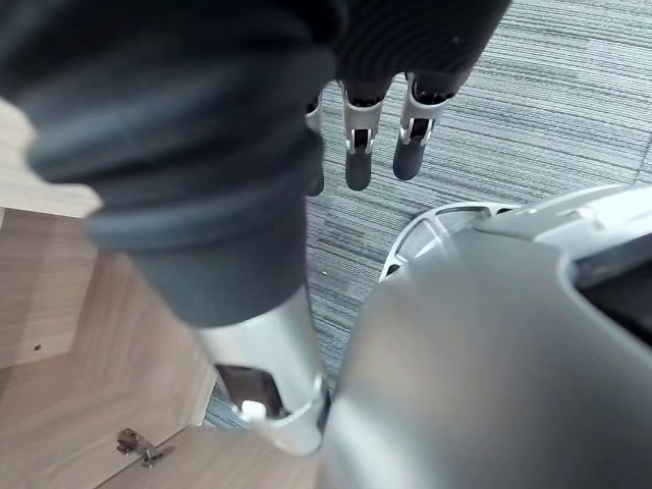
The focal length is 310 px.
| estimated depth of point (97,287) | 0.722 metres. |
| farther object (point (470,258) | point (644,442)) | Point (470,258). |
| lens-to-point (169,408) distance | 0.655 metres. |
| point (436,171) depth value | 0.580 metres. |
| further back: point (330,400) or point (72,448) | Point (72,448). |
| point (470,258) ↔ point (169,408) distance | 0.712 metres. |
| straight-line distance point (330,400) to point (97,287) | 0.810 metres. |
